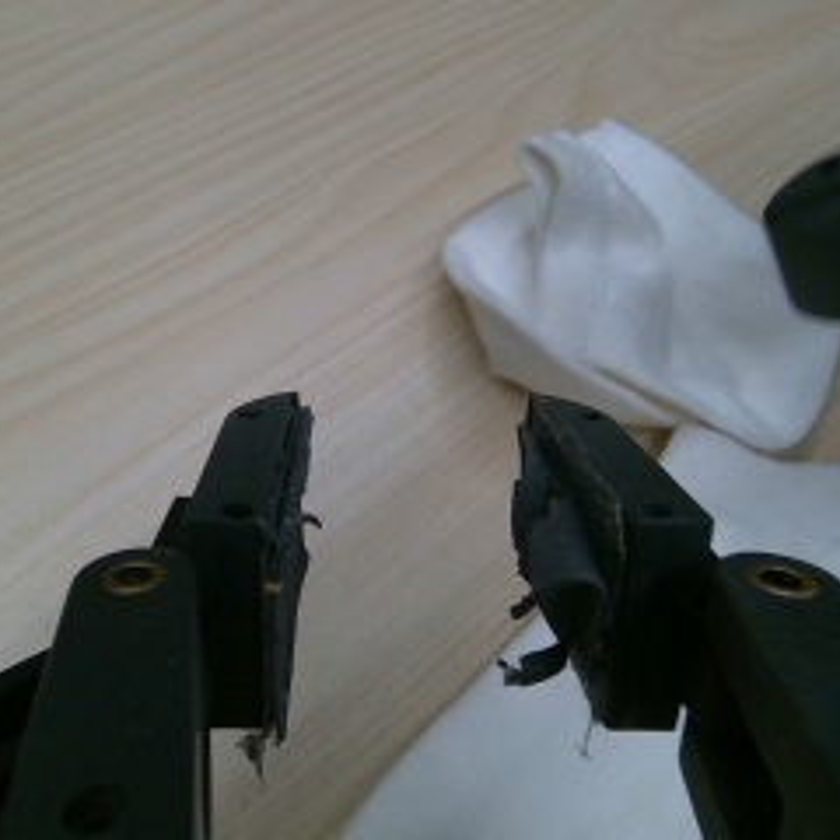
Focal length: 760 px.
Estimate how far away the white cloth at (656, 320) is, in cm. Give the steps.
Physical size ≈ 9.4 cm
Endpoints: (499, 198), (800, 433)
Apparent size = √((800 − 499)² + (433 − 198)²) = 382 px
Depth = focal length × physical size / apparent size = 760 × 9.4 / 382 = 18.7 cm
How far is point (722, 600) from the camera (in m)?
0.07
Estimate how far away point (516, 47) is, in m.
0.26
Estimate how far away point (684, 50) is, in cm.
27.3
